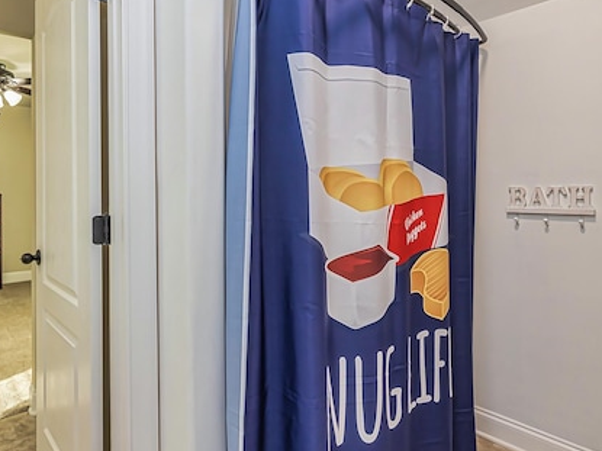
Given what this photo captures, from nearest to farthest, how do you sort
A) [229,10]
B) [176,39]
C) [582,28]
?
[176,39], [229,10], [582,28]

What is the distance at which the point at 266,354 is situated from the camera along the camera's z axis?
1.14 m

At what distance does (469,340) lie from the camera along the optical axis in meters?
1.86

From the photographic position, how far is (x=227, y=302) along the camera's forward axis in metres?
1.11

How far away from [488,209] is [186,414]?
1750mm

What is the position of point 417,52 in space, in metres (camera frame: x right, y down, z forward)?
(0.42, -0.66, 1.55)

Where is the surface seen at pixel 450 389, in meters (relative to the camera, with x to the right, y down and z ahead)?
(0.58, 0.65, 1.74)

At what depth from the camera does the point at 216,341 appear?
3.63 feet

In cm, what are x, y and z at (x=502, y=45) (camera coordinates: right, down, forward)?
(94, -87, 204)

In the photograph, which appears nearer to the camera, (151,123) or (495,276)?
(151,123)

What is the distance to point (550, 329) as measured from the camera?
200cm

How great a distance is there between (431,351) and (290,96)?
117 centimetres

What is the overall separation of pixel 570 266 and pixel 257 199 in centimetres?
154

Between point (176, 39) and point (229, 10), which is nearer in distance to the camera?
point (176, 39)

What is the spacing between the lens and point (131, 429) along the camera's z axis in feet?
3.64

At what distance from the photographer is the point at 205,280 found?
107 cm

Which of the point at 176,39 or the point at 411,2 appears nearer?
the point at 176,39

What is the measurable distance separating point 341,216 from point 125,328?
728mm

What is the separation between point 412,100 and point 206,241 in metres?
0.96

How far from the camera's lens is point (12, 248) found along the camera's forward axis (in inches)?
200

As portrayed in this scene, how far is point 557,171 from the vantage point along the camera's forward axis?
194cm

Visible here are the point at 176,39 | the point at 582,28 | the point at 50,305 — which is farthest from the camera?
the point at 582,28

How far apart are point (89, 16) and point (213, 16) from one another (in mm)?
433
